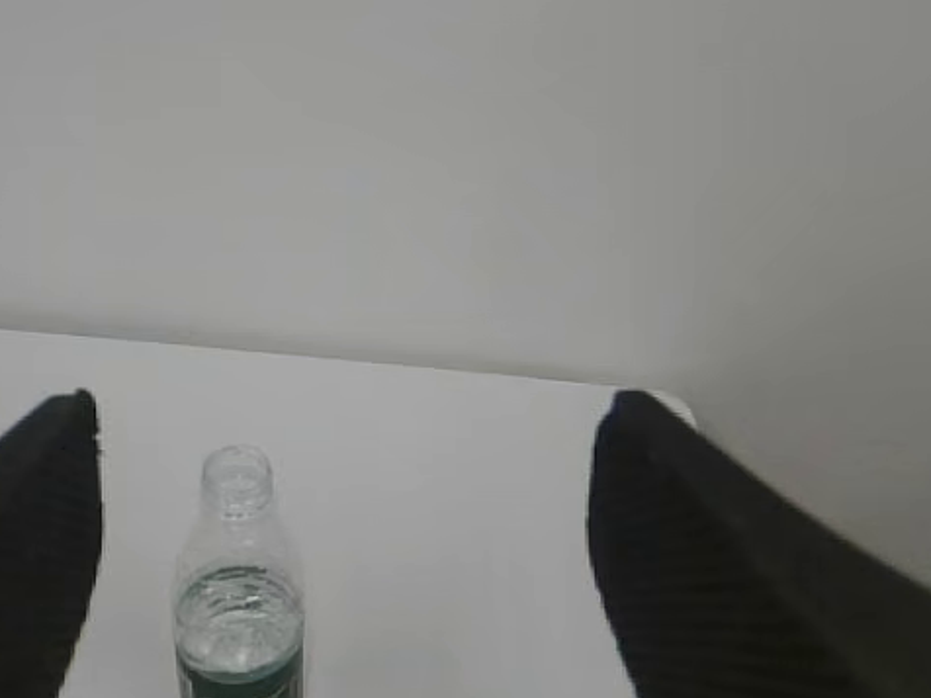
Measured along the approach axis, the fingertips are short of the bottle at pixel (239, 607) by 177 millimetres.
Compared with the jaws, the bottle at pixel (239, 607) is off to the left.
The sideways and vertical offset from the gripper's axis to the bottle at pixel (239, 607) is 36 millimetres to the left and 211 millimetres down.
